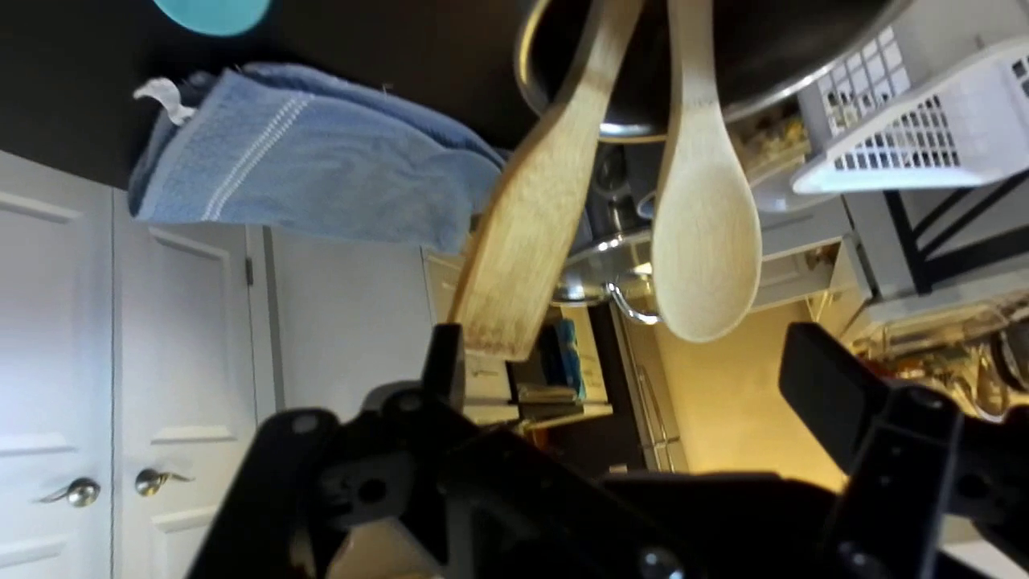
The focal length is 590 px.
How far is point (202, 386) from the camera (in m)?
1.826
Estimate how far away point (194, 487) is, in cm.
170.9
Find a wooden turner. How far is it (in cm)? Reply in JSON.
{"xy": [534, 211], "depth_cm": 23.3}
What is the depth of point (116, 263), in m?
1.694
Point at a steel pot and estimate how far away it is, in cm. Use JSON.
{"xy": [784, 39], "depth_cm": 24.4}
